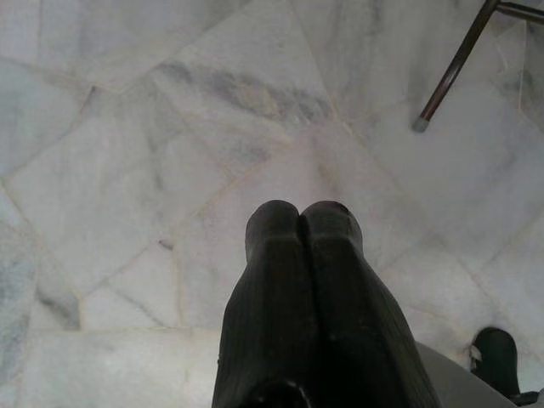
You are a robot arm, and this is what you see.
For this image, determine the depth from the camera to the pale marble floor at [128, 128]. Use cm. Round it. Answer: 70
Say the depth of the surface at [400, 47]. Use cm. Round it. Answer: 69
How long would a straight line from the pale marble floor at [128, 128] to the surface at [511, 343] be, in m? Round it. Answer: 0.82
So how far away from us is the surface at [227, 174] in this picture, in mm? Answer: 669
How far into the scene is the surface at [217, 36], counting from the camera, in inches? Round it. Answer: 29
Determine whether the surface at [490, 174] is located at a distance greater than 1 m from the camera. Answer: nope
